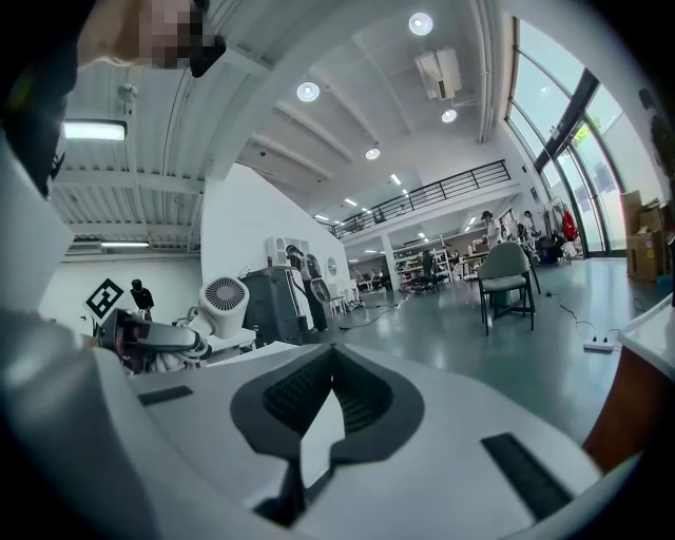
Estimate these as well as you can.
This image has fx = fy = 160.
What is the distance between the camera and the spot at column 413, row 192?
Looks like 5.51m.
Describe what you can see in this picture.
A fisheye view shows a bright, high-ceilinged workshop with a chair on a shiny floor, equipment on the left, a railed upper level, tall windows on the right, and a pale gripper with dark pads in the foreground.
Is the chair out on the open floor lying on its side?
No, the chair is standing upright on its legs.
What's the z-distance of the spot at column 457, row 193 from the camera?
I'd say 4.50m.
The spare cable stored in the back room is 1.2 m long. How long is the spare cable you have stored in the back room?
The spare cable is 1.2 m long.
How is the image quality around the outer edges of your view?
Dark corners with strong fisheye distortion.
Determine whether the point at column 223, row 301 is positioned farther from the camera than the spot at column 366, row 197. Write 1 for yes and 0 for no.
0
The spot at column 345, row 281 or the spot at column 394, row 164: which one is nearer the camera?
The spot at column 345, row 281 is the nearer one.
